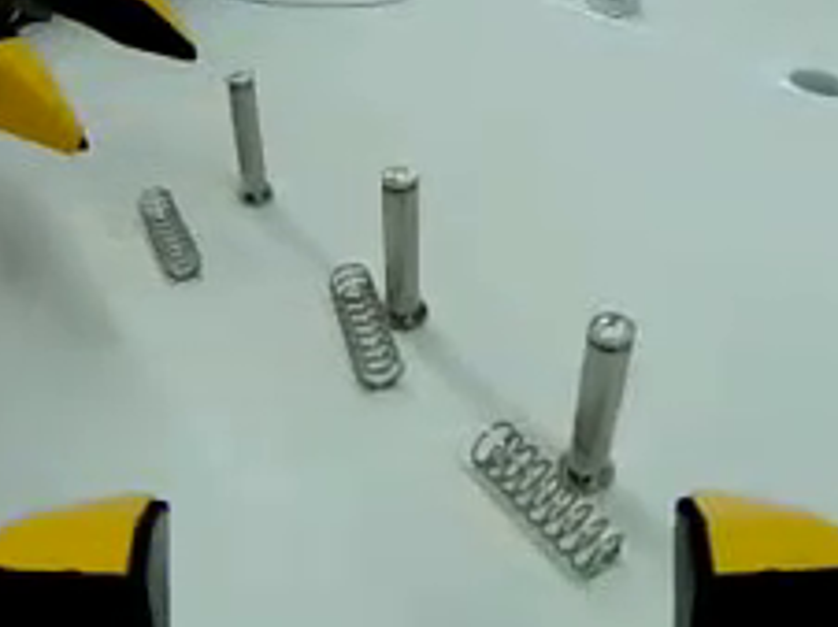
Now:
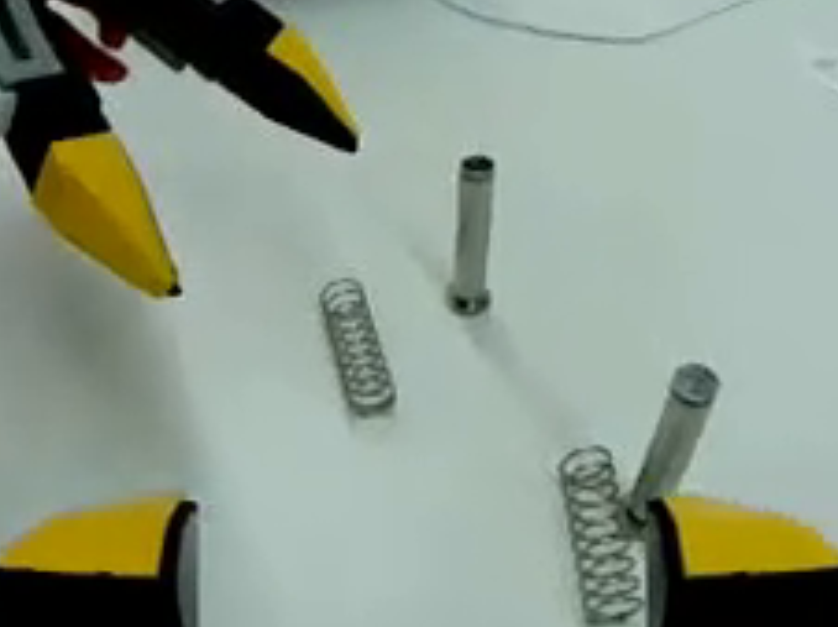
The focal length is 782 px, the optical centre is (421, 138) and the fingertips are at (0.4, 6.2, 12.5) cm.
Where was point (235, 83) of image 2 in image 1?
[94, 20]
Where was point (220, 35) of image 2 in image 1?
out of view
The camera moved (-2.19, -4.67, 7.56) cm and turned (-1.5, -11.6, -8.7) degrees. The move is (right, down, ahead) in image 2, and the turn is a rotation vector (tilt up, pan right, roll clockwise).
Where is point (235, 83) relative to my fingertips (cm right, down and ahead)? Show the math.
Match in image 1: (94, 20)
Lens distortion: too large to triangulate
Depth ~ 26.4 cm
Right of the camera = (x - centre x) * depth / focal length = (235 - 421) * 26.4 / 782 = -6.3 cm
Down from the camera = (y - centre y) * depth / focal length = (83 - 138) * 26.4 / 782 = -1.9 cm
From the fingertips = (right, down, depth) - fingertips = (-6.3, -1.9, 26.4) - (0.4, 6.2, 12.5) = (-6.7, -8.1, 13.9) cm
Is that point where the fingertips would close? no
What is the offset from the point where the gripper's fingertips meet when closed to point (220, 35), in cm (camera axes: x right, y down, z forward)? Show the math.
Match in image 1: out of view, so can't triangulate
Depth ~ 25.9 cm
Right of the camera ~ -6.9 cm
Down from the camera ~ -3.5 cm
From the fingertips = (right, down, depth) - fingertips = (-6.9, -3.5, 25.9) - (0.4, 6.2, 12.5) = (-7.3, -9.7, 13.4) cm
Is that point where the fingertips would close? no
